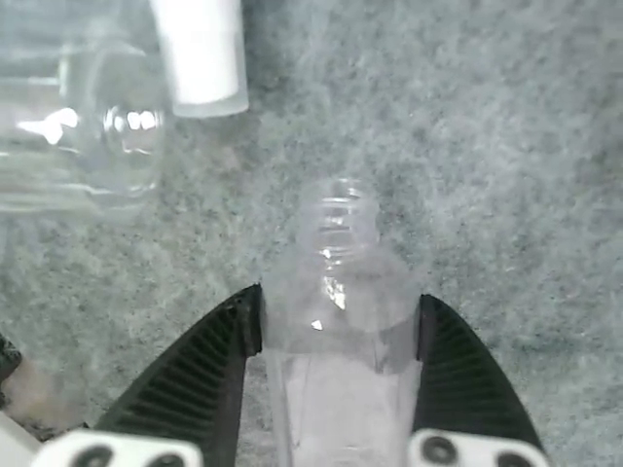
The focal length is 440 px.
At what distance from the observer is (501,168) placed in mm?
119

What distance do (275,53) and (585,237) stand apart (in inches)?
3.96

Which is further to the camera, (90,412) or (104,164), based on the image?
(90,412)

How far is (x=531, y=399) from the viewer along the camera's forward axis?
0.507 feet

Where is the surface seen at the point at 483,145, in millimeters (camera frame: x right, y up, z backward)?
(43, 24, -117)

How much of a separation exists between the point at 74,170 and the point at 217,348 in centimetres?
6.5

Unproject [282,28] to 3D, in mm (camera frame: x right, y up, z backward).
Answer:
(-9, 50, -106)

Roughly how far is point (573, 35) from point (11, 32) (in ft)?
0.45

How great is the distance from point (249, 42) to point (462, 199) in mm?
70

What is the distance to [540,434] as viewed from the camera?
16.2cm

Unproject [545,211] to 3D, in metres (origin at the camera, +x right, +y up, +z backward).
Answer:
(0.063, 0.007, -0.124)

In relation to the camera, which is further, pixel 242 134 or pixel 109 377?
pixel 109 377

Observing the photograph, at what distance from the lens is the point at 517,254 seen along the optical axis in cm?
13.0

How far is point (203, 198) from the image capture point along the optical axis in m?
0.12

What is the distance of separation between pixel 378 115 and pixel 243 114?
0.115ft

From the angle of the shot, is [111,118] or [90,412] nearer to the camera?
[111,118]

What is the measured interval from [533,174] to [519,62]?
0.03 meters

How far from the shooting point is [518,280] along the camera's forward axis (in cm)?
13.4

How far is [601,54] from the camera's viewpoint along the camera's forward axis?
106 millimetres

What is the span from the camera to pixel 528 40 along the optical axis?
10.5 cm

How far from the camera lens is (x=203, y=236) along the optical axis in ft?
0.43
